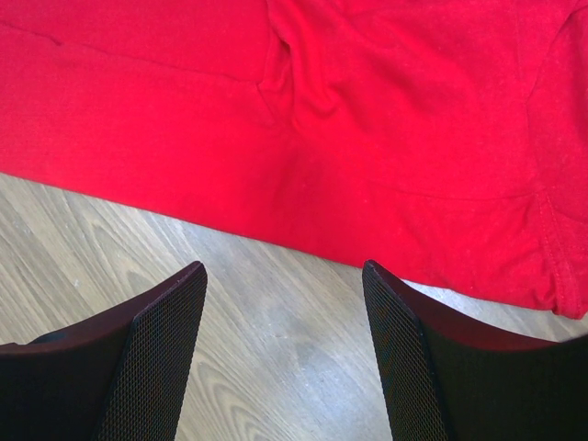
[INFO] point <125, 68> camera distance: 0.27 m
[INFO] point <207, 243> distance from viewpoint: 0.26 m
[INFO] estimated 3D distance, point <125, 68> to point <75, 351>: 0.26 m
